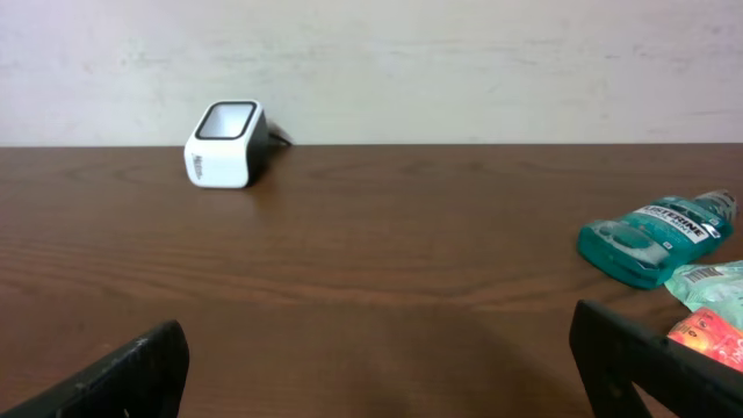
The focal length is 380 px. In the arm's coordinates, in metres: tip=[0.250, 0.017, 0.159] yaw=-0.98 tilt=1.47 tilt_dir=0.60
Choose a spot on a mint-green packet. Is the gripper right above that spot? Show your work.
Mint-green packet: pixel (702, 285)
Spot straight below the gripper: below the picture
Offset right in the picture ≈ 0.268 m
Offset up in the picture ≈ 0.170 m
Picture right, in the arm's axes = (cos(yaw), sin(yaw)) = (cos(-0.98), sin(-0.98)) = (0.557, -0.830)
Picture up, in the arm's axes = (-sin(yaw), cos(yaw)) = (0.830, 0.557)
Move = offset right × picture right + offset up × picture up = 0.268 × (0.557, -0.830) + 0.170 × (0.830, 0.557) = (0.290, -0.128) m
Target = tip + move = (0.250, 0.017) + (0.290, -0.128) = (0.540, -0.111) m
Distance to move = √(0.290² + (-0.128)²) = 0.317 m
Lined up (within 0.02 m)? 0.317 ≥ 0.02, so no
